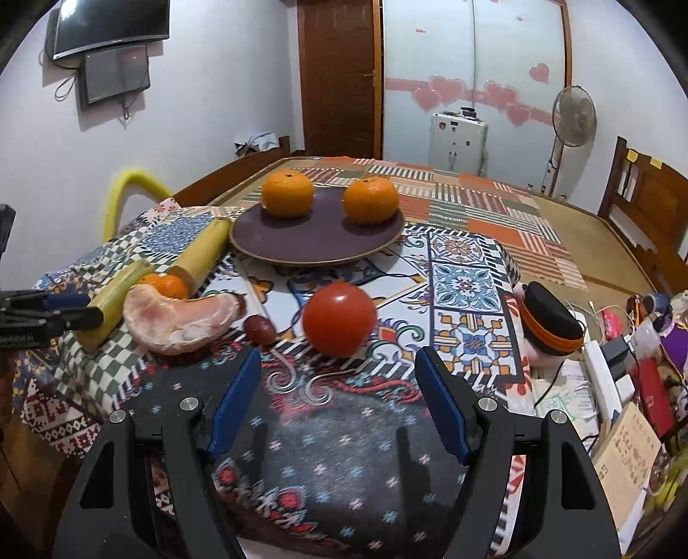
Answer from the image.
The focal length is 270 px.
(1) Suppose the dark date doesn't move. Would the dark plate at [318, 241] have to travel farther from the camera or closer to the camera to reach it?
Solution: closer
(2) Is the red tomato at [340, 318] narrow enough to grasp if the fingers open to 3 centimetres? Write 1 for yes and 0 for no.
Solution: 0
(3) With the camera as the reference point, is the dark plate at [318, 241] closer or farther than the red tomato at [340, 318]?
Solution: farther
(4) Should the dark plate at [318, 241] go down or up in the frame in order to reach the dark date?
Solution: down
